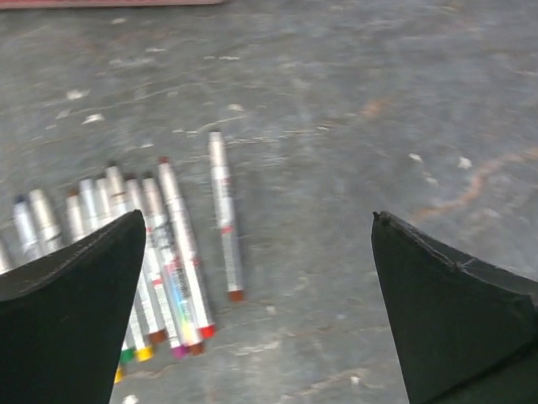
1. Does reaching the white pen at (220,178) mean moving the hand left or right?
Left
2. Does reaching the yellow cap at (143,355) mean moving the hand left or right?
Left
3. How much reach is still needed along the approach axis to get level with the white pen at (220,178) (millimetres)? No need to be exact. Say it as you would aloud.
One hundred seven millimetres
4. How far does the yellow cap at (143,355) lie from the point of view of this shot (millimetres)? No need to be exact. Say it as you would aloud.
Two hundred sixty-two millimetres
